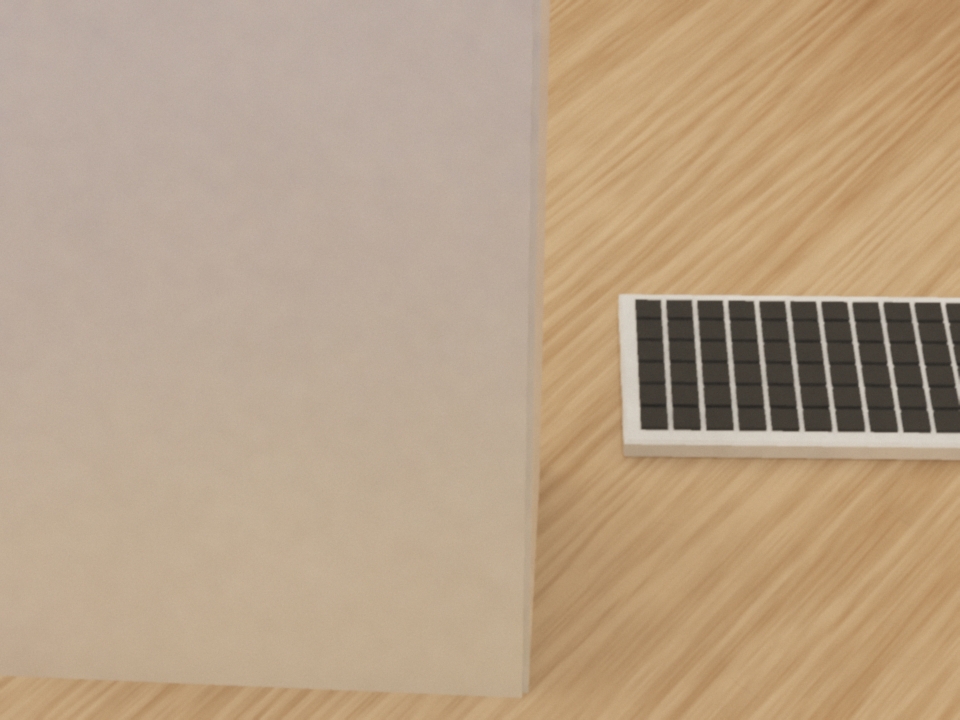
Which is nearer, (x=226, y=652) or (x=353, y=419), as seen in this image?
(x=353, y=419)

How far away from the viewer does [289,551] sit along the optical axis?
46.70 inches

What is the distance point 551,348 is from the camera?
145.2cm

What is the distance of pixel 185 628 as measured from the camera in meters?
1.231

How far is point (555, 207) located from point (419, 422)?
457mm

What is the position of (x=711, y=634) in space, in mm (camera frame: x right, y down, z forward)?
(125, 148, 1286)

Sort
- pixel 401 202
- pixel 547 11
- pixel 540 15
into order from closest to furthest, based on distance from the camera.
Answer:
pixel 540 15 → pixel 401 202 → pixel 547 11

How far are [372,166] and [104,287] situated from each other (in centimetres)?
14.4

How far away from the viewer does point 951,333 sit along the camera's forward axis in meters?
1.436

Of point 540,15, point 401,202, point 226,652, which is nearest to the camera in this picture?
point 540,15

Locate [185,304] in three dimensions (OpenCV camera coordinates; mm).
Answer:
(-133, -25, 1076)

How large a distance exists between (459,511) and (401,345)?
4.41 inches

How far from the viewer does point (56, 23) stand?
974mm

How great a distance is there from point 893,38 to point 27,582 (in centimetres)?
78.5

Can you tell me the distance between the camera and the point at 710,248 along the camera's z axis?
4.988 ft

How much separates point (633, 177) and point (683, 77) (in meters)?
0.118

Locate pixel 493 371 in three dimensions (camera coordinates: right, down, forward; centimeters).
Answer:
(0.6, 0.5, 109.4)

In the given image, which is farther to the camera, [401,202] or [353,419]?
[353,419]

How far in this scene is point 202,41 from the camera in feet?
3.201

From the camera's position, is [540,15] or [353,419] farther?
[353,419]

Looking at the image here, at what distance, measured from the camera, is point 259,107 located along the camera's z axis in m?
0.997

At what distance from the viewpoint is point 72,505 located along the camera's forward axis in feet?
3.845

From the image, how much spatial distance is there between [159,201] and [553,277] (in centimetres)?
50.1
